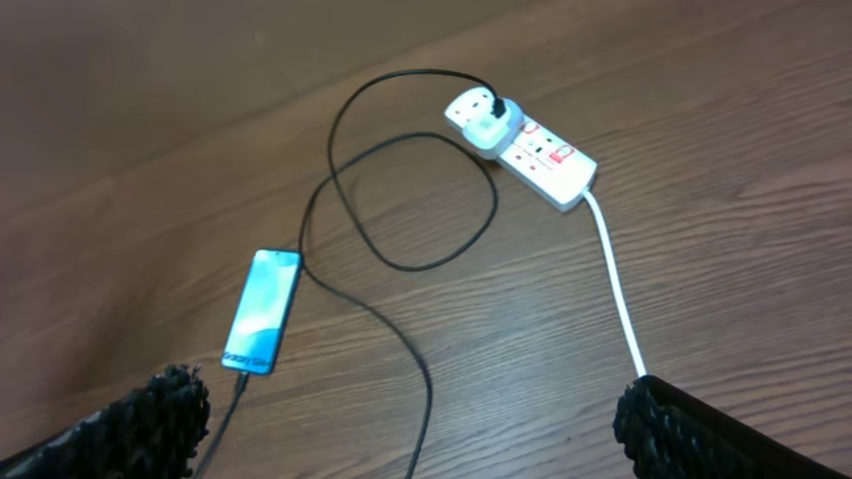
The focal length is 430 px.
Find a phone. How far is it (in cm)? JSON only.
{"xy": [256, 337], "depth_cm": 53.9}
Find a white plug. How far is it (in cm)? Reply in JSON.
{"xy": [489, 132], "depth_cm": 49.5}
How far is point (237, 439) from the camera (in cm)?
50.5
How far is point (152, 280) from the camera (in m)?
0.637
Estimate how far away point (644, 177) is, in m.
0.480
